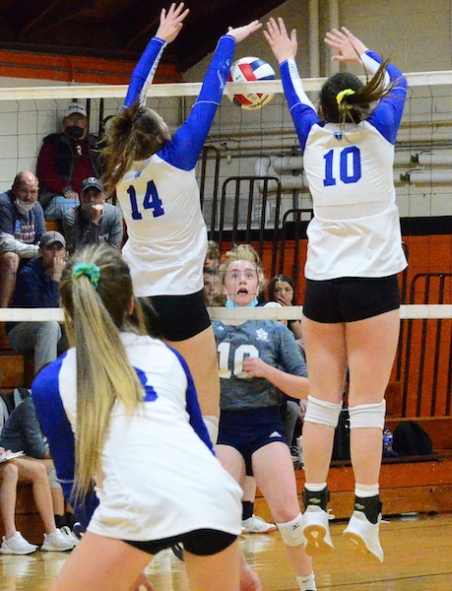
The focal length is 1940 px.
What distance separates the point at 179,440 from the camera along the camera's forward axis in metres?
4.87

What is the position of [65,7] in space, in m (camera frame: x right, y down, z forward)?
(-1.68, -3.02, 20.30)

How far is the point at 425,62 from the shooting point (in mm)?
19959

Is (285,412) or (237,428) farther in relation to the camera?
(285,412)

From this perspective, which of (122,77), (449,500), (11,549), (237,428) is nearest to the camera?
(237,428)

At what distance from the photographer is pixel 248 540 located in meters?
12.7

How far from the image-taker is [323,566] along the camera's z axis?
35.6 ft

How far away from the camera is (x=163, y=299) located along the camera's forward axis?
26.5ft

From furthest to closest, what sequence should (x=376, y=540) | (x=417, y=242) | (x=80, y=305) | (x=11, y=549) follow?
(x=417, y=242)
(x=11, y=549)
(x=376, y=540)
(x=80, y=305)

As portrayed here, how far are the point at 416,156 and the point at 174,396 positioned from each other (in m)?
15.0

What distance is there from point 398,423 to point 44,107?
19.9ft

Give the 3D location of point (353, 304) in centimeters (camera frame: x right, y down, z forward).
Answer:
(49, 4, 755)

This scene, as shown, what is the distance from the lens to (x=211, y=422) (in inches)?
318

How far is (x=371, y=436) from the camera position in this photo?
7634mm

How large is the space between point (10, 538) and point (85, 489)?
732 centimetres

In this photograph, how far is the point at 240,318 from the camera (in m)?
9.14

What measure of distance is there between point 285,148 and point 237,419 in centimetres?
1193

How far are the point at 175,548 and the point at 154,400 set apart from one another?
3.13 m

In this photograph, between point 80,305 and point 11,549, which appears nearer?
point 80,305

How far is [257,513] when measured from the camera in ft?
45.2

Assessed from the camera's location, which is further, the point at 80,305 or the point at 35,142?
the point at 35,142

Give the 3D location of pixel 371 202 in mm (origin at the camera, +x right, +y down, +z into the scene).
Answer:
(571, -364, 7588)

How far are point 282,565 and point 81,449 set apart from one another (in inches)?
250
